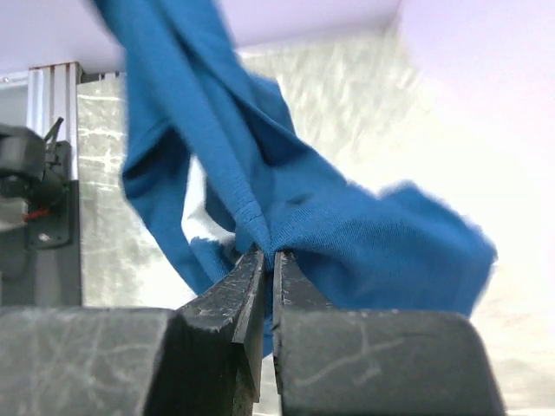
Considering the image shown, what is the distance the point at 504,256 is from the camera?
559mm

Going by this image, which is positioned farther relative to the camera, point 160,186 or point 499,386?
point 499,386

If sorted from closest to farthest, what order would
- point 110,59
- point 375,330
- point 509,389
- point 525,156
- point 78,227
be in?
point 375,330 < point 509,389 < point 525,156 < point 78,227 < point 110,59

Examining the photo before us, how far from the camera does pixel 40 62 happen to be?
0.68 m

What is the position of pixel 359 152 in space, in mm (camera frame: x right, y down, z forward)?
(138, -100, 627)

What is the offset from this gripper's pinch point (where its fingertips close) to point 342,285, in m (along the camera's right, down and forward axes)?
(0.031, 0.017, 0.003)

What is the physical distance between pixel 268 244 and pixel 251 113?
91 millimetres

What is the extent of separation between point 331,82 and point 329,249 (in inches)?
24.28

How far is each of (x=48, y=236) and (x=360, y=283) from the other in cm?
57.4

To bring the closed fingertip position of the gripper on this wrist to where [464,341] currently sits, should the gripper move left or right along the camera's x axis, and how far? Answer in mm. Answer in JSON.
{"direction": "right", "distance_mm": 22}

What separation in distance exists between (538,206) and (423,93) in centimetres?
30.1

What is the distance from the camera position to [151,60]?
0.586 ft

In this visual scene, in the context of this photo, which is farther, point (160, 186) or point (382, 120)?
point (382, 120)

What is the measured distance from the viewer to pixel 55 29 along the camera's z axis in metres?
0.62

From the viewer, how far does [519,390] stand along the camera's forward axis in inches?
19.11

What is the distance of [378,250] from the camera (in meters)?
0.15

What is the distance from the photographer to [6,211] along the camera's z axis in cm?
56.7

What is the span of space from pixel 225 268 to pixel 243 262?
49mm

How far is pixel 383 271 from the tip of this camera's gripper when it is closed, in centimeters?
5.0

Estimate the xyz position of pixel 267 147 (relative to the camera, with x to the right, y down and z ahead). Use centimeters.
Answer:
(-1.0, -3.4, 20.1)

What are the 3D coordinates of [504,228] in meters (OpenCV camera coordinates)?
(0.376, 0.038, 0.577)

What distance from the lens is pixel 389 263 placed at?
5.91 inches

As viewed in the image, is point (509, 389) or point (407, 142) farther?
point (407, 142)

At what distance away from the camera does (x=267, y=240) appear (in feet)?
0.44

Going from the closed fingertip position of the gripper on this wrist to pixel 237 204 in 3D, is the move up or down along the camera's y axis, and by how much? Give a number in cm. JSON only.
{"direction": "up", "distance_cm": 1.9}

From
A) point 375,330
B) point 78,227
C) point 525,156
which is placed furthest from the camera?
point 78,227

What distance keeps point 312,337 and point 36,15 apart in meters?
0.79
